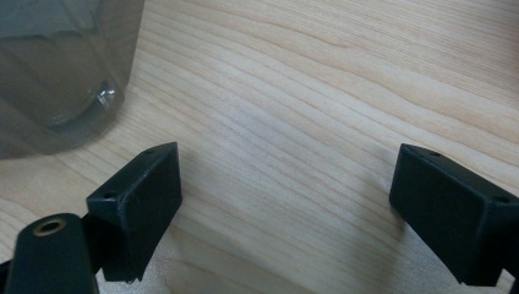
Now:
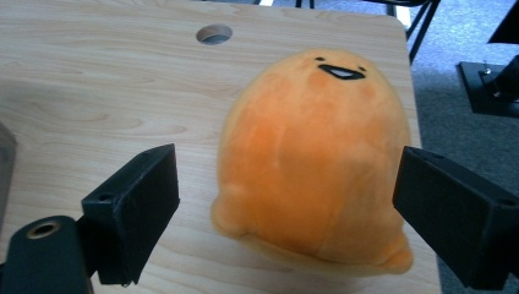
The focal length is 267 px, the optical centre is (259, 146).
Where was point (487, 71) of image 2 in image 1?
out of view
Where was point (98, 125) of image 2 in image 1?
out of view
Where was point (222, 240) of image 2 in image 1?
[490, 105]
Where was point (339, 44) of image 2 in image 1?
out of view
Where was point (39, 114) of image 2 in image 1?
out of view
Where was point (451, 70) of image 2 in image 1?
out of view
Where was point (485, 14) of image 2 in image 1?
out of view
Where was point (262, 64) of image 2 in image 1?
out of view
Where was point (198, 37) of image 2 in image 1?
out of view
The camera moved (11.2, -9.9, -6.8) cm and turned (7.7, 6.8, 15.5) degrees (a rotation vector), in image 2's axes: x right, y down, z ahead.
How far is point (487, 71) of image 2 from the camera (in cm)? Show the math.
Same point in image 1: out of view, so can't triangulate
Depth ≈ 112.6 cm
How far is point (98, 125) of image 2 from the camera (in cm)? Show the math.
Same point in image 1: out of view, so can't triangulate
Depth ≈ 27.6 cm
